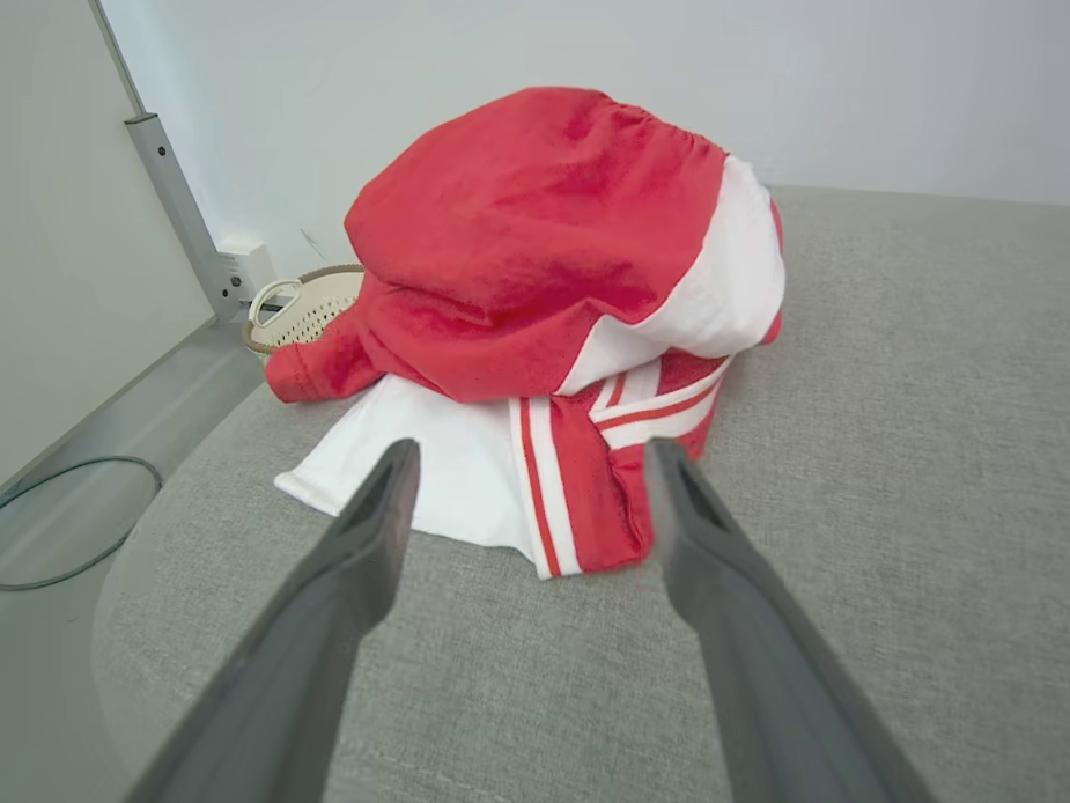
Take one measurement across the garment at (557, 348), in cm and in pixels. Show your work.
Real size ~ 17.5 cm
Edges: (351, 238), (707, 428)
Apparent size = sqrt((707 - 351)**2 + (428 - 238)**2) = 404 px
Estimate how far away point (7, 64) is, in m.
0.56
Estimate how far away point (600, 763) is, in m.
0.15
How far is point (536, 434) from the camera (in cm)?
20.7
